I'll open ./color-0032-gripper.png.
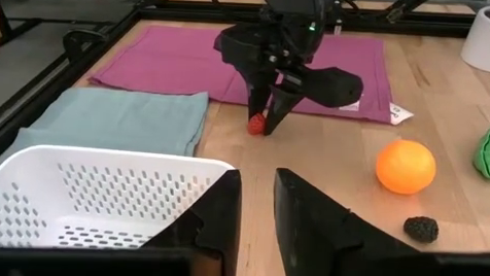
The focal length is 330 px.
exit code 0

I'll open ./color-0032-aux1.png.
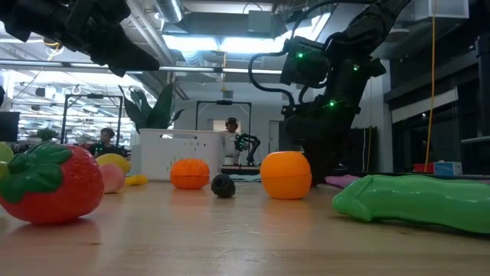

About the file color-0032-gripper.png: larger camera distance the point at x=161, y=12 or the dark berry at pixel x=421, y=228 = point at x=161, y=12
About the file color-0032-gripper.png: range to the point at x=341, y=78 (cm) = 35
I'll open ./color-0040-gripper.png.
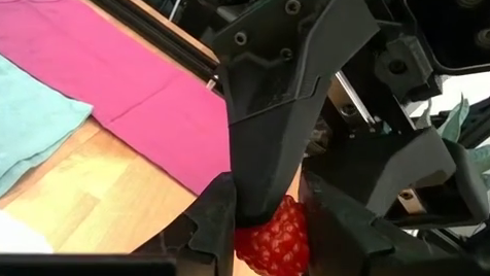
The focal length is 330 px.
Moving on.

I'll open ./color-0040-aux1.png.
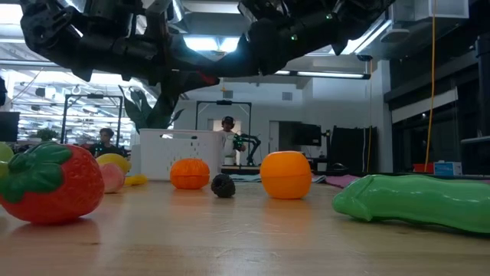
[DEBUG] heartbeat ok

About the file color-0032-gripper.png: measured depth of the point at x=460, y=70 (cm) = 55
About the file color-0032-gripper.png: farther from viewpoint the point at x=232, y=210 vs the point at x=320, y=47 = point at x=320, y=47
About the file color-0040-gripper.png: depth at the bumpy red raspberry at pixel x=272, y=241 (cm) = 9
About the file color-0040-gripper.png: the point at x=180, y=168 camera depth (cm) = 37
